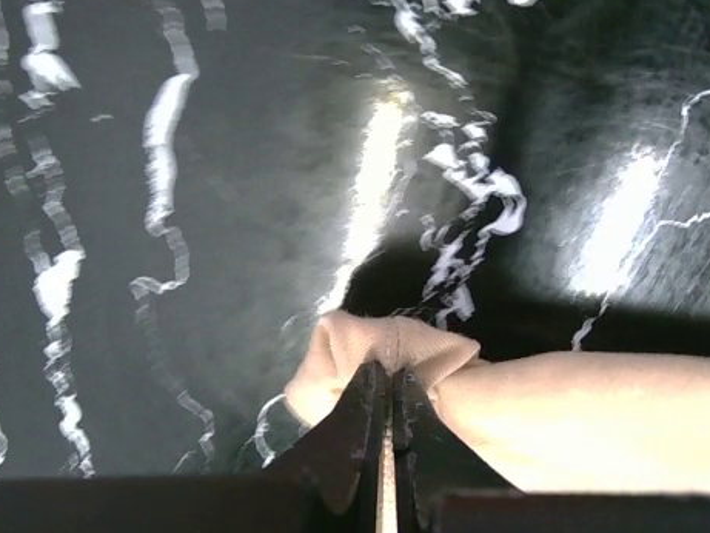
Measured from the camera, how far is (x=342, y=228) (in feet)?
0.58

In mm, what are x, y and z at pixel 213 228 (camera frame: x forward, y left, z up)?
(187, 43, 11)

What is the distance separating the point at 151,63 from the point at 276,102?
37 mm

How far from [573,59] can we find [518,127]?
20 millimetres

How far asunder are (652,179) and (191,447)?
17.9 centimetres

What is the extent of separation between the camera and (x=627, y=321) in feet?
0.54

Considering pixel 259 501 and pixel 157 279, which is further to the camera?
pixel 157 279

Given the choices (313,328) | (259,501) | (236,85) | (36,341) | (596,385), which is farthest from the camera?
(36,341)

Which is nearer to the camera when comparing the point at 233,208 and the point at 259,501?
the point at 259,501

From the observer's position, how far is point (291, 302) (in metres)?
0.19

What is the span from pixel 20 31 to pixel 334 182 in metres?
0.10

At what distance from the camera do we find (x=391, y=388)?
0.13m

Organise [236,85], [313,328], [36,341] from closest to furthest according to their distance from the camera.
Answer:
1. [236,85]
2. [313,328]
3. [36,341]

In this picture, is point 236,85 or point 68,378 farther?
point 68,378

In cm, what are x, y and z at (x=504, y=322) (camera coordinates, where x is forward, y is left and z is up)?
(17.4, -4.4, -1.7)

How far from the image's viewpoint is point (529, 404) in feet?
0.49

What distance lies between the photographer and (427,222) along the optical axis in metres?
0.17

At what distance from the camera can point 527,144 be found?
15.5cm

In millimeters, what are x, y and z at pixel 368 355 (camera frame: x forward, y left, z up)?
(155, -4, -23)

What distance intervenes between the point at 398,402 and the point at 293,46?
3.89 inches

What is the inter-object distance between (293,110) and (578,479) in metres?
0.13

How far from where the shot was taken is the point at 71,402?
230mm

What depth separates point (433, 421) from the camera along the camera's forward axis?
10.4 cm
